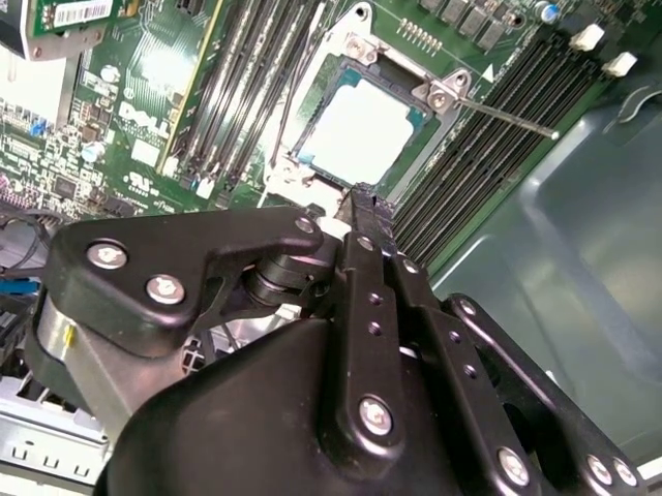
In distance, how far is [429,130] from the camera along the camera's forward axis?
0.687ft

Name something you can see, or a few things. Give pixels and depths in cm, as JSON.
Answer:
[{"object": "thin metal locking lever", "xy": [507, 116], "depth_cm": 15.7}]

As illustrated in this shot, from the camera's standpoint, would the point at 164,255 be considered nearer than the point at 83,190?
Yes

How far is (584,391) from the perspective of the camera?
14.3 centimetres

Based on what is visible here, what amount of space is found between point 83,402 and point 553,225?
196 millimetres

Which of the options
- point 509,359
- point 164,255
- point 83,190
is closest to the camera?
point 164,255

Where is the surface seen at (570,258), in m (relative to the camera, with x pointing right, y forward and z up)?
(0.104, 0.176, -0.006)

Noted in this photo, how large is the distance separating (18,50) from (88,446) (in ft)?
0.731

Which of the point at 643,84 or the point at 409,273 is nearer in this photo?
the point at 409,273

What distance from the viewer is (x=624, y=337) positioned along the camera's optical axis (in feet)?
0.459

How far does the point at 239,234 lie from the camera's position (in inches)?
3.78

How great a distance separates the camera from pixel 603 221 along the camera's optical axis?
0.169 meters

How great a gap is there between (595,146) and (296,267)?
16.9 cm

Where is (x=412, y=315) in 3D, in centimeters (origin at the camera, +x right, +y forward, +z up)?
(2.1, 10.3, -1.7)

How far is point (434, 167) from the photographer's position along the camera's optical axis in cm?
22.0

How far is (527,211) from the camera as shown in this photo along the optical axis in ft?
0.701

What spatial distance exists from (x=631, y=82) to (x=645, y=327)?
4.62 inches

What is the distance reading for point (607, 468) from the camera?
0.080 m
